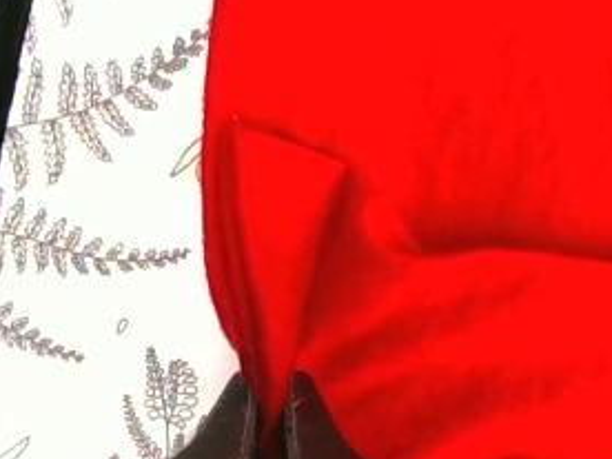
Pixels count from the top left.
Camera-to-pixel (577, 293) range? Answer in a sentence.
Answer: The camera is 15.1 cm from pixel (577, 293).
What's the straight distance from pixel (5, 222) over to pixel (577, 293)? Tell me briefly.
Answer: 10.2 cm
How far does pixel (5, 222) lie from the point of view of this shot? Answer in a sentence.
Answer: That's 15.7 cm.
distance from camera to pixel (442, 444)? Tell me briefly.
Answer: Estimated at 15.0 cm.
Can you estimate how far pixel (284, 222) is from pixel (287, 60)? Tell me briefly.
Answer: Approximately 2.7 cm.
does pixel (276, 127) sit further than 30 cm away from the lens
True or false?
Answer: false
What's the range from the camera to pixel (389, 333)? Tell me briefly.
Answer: Roughly 14.8 cm.
